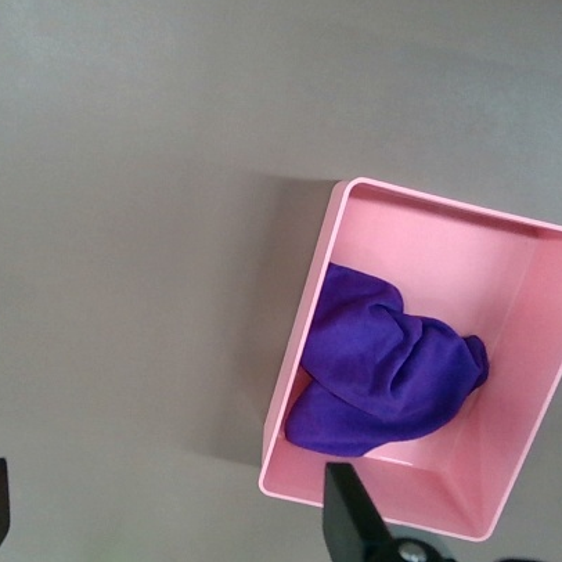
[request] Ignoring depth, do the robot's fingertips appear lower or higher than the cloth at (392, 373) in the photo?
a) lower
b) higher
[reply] a)
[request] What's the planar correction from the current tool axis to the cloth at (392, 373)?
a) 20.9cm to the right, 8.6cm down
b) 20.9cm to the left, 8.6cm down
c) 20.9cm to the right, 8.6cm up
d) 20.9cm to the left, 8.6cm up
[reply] a)
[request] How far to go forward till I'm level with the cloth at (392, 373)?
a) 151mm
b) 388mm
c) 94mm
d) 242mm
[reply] b)
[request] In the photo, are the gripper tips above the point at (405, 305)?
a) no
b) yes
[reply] a)
